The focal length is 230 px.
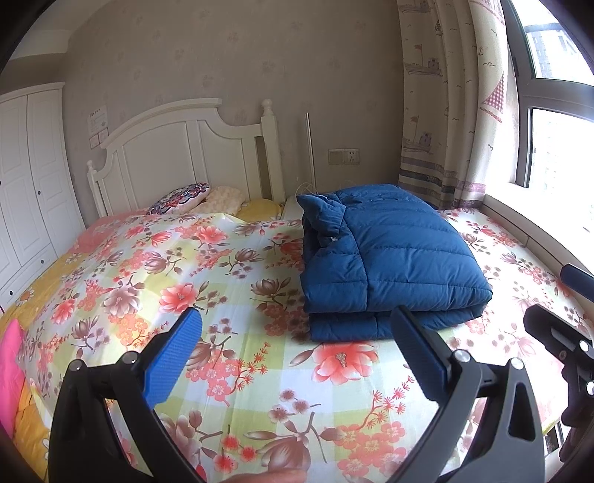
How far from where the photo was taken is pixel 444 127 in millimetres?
703

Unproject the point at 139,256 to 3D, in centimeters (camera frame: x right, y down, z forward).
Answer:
(-33.5, 2.5, 41.0)

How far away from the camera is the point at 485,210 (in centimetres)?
54.5

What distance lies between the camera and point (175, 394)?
0.680 feet

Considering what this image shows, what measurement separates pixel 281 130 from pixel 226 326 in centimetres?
110.6

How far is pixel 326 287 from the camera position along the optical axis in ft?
0.765

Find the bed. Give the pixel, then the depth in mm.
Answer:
[230, 357], 261 mm

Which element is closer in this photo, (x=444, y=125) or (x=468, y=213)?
(x=468, y=213)

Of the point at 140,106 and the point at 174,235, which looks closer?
the point at 174,235

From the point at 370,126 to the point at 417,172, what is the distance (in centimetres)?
40.1

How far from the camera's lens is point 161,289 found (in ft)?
1.208

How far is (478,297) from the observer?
21.4 cm

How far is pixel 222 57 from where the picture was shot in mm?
923

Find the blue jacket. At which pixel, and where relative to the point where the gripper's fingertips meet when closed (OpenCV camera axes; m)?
(390, 256), offset (0.107, -0.022, 0.114)

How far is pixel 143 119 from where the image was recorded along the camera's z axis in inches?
41.35

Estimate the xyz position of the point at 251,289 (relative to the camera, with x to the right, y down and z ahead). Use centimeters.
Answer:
(-7.4, 7.4, 37.7)

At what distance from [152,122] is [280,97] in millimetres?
805

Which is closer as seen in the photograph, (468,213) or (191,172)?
(468,213)

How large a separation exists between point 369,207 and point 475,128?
0.496 m
